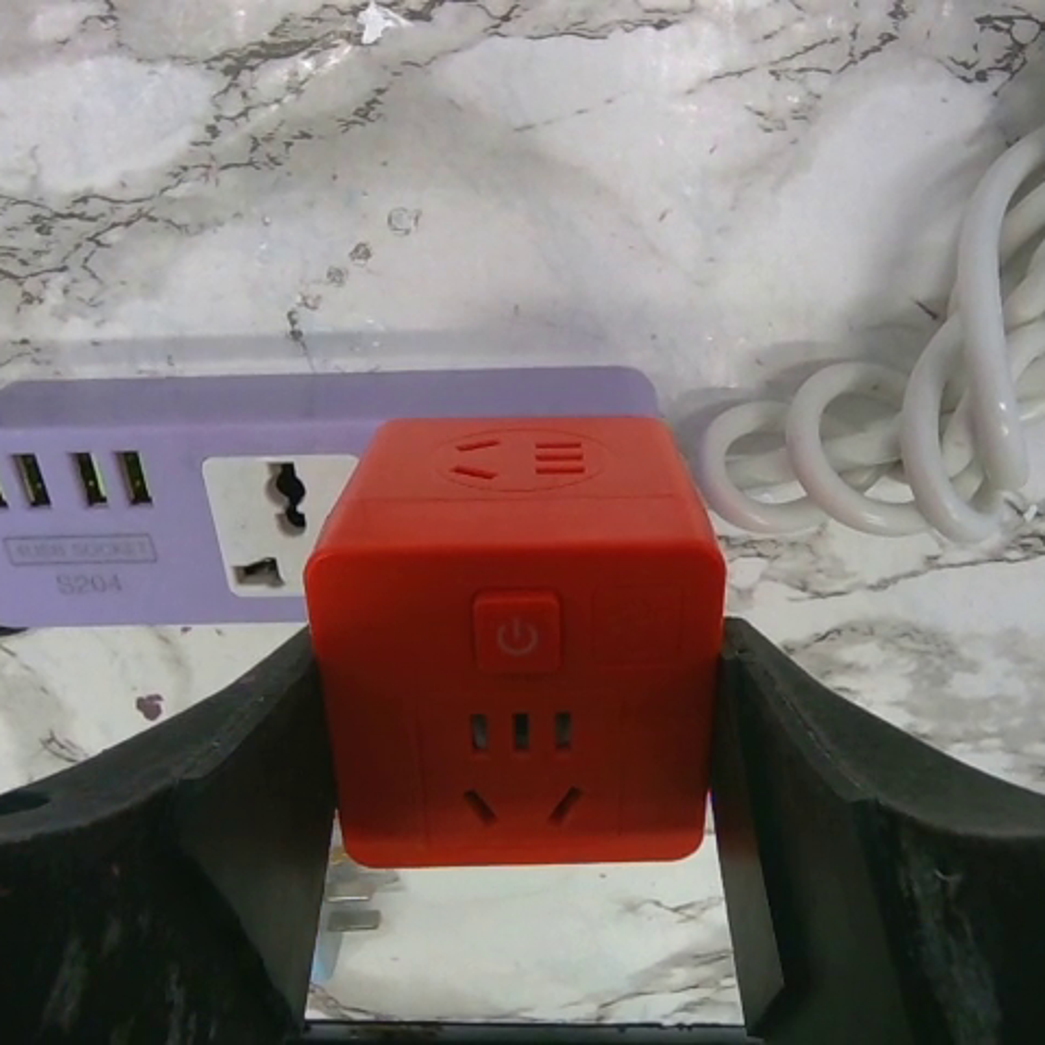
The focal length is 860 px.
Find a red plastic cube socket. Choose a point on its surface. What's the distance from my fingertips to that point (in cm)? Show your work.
Where the fingertips would meet: pixel (541, 640), depth ≈ 14.9 cm
Red plastic cube socket: pixel (517, 575), depth ≈ 11.7 cm
Ahead = object depth − fingertip depth = 11.7 − 14.9 = -3.2 cm
Right of the fingertips ≈ -0.2 cm
Down from the fingertips ≈ -1.3 cm
Total distance = √(ahead² + right² + down²) = √((-3.2)² + (-0.2)² + (-1.3)²) = 3.5 cm
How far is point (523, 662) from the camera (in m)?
0.120
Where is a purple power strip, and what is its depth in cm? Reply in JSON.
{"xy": [129, 556], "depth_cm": 18.7}
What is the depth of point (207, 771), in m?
0.084
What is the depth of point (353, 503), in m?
0.127
